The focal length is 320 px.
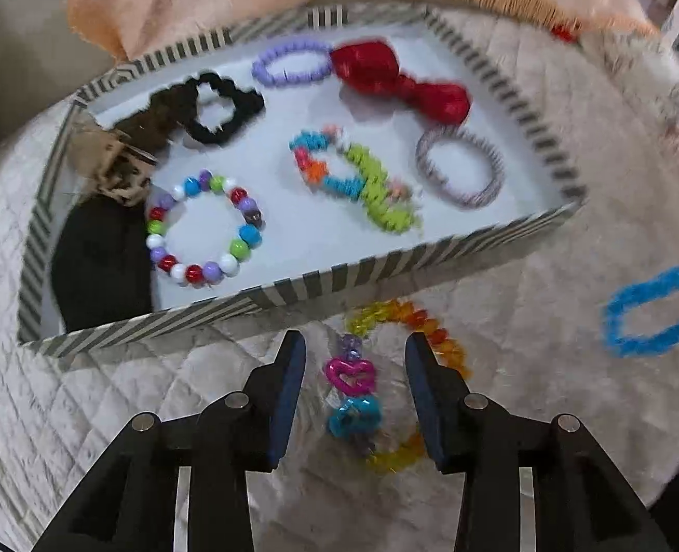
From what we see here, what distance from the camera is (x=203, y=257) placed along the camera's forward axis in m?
0.16

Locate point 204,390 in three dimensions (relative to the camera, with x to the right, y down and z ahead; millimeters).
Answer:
(-64, 54, 135)

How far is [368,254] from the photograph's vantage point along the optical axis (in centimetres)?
15.9

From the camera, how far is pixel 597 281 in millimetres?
154

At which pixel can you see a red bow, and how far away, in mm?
[399, 80], 179 mm

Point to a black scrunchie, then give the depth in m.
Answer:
(226, 106), 0.198 m

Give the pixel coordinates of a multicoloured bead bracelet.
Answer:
(205, 230)

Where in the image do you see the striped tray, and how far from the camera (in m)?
(410,259), 0.131 m

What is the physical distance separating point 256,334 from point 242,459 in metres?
0.08

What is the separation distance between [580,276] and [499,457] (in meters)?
0.15

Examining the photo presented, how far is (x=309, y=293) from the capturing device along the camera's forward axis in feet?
0.44

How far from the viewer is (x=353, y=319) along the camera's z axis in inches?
5.84

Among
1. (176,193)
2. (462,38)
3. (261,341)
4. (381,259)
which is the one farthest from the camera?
(462,38)

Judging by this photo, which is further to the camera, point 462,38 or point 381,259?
point 462,38

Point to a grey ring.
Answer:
(459, 168)

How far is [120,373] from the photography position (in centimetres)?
13.7

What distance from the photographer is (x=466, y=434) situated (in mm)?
69

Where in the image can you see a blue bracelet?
(656, 311)

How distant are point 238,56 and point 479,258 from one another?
0.24 metres

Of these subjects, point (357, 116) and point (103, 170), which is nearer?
point (103, 170)

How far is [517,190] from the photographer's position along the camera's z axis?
174 millimetres

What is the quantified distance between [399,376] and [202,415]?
9.1cm

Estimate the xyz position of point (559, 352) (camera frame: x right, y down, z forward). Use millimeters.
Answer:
(116, 42, 138)
